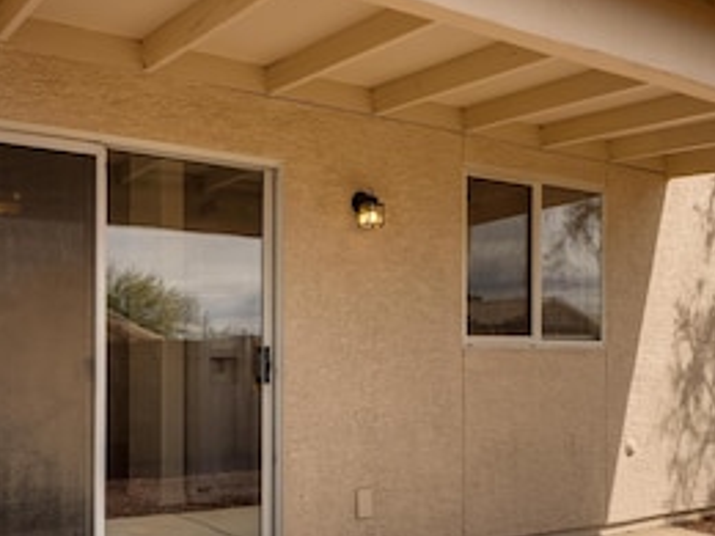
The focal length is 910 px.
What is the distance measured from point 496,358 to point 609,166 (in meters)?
1.99

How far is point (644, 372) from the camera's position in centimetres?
746

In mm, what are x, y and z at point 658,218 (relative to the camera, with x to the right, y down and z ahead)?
(2609, -417, 7703)

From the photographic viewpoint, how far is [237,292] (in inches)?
221

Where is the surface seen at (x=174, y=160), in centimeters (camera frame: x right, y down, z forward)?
(-105, -61, 547)

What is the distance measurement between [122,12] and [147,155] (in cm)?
87

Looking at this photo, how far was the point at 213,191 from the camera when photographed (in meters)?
5.61

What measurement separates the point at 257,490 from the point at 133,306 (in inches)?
53.9

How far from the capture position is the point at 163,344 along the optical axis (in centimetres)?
534

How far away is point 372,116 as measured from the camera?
20.2ft

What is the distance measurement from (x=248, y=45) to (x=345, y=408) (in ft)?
7.46

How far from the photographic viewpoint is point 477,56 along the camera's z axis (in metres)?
5.13

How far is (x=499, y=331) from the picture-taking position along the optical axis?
6.67m

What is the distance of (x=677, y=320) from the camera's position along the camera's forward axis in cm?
774

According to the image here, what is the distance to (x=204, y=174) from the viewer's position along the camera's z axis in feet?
18.3

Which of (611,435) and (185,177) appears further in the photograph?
(611,435)

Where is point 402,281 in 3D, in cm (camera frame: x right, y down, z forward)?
(32, 11, 615)

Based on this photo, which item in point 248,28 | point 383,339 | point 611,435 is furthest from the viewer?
point 611,435

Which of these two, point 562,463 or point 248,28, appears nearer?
point 248,28

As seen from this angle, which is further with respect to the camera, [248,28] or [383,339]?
[383,339]

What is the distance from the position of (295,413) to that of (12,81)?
2417 mm

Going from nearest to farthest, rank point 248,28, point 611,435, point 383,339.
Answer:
point 248,28 < point 383,339 < point 611,435

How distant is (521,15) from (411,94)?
2.24m
